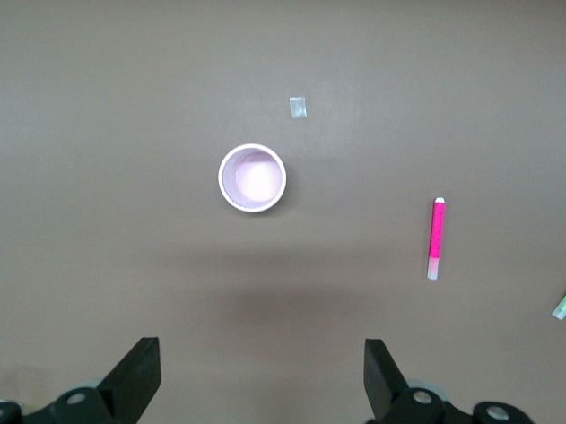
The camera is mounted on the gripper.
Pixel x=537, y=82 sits 0.51 m from the camera.
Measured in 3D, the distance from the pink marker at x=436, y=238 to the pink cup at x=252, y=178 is 0.30 m.
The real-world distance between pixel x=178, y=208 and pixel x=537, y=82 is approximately 0.58 m.
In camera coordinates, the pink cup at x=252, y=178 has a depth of 0.54 m.
